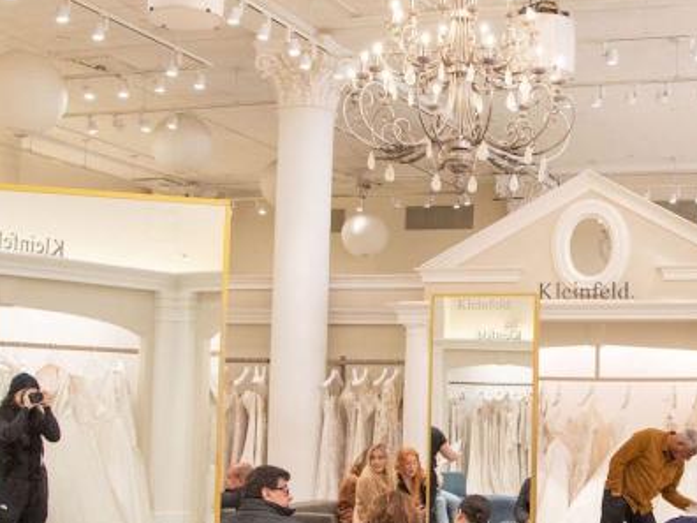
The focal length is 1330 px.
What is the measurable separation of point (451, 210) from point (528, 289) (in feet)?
27.0

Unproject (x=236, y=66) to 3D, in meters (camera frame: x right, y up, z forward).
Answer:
(-1.11, 1.95, 13.75)

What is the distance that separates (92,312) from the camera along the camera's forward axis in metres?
4.60

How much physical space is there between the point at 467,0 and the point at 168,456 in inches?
167

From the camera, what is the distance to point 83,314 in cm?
459

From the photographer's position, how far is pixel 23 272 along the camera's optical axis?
4.55 m

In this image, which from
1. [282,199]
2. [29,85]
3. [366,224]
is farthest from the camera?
[366,224]

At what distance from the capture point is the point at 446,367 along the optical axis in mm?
8700

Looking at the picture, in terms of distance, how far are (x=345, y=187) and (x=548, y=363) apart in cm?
790

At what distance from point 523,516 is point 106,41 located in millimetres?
6664

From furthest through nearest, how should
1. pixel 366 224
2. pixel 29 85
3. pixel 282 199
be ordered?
pixel 366 224
pixel 282 199
pixel 29 85

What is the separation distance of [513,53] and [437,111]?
566 millimetres

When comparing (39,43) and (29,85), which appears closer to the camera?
(29,85)

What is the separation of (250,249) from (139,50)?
696cm

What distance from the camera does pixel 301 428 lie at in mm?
12203

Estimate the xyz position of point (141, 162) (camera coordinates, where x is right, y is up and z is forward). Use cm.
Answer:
(-272, 129, 1817)

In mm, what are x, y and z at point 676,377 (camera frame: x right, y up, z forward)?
(2858, -1008, 11393)

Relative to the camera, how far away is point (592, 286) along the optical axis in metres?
11.0

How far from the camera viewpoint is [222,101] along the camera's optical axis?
48.6 ft

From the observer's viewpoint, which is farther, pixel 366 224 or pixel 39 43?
pixel 366 224

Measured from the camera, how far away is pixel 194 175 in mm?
18242

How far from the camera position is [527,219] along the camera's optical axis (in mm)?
11351

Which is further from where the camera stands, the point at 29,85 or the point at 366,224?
the point at 366,224
